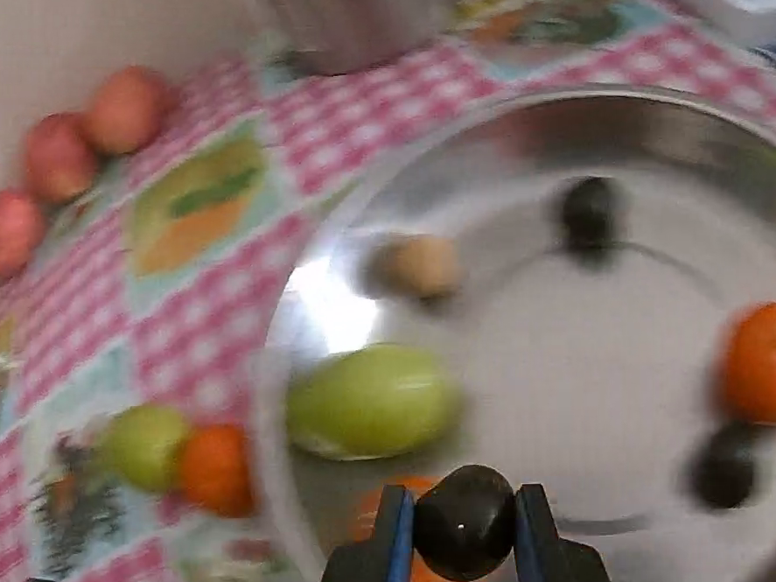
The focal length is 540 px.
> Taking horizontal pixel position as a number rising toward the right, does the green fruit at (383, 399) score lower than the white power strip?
yes
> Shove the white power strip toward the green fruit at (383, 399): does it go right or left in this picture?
left
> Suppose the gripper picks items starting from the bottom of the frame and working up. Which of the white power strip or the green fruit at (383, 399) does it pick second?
the white power strip
